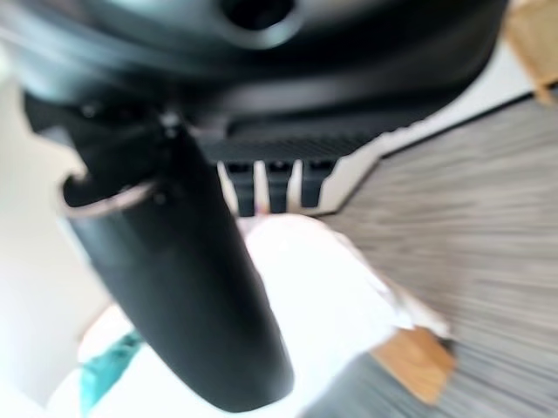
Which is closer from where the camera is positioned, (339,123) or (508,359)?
(339,123)

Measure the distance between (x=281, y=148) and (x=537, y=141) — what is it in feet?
5.074

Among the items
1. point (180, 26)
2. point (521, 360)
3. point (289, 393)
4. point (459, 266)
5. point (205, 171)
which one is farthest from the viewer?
point (459, 266)

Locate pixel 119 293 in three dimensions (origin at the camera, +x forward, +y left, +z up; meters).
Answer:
(0.063, 0.038, -0.018)

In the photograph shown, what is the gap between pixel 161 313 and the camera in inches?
2.58

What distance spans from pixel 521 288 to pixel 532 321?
0.378 feet

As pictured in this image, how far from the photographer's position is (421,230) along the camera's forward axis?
126.2 centimetres

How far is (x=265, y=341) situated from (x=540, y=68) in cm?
172.7

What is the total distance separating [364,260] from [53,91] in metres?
0.602

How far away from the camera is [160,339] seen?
0.070m

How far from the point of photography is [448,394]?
0.715 m

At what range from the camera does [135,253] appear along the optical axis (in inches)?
2.28

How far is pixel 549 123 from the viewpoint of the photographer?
112.3cm

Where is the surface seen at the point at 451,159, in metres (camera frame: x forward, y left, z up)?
(1.458, -0.956, 0.322)

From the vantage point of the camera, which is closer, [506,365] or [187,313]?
[187,313]

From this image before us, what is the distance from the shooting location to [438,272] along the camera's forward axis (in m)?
1.035

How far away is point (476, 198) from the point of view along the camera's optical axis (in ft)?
3.764

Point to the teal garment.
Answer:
[108,367]
